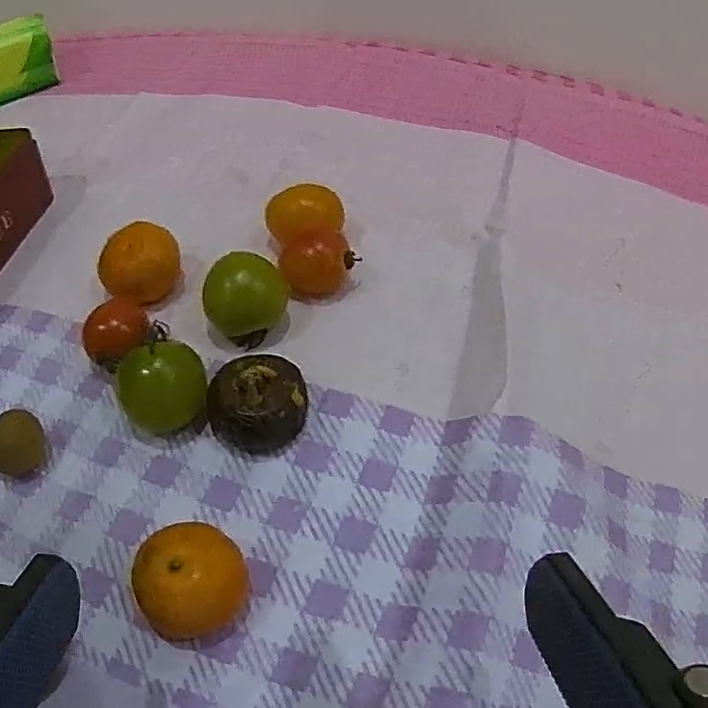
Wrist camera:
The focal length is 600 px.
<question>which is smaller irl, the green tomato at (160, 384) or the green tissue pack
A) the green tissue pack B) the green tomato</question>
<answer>B</answer>
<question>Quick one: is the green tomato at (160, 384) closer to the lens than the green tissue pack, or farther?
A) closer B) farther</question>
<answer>A</answer>
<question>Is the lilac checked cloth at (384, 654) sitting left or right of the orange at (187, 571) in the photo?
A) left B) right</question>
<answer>B</answer>
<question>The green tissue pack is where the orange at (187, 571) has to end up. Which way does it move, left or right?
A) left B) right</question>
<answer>A</answer>
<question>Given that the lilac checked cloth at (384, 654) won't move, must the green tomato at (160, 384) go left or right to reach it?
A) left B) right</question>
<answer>B</answer>
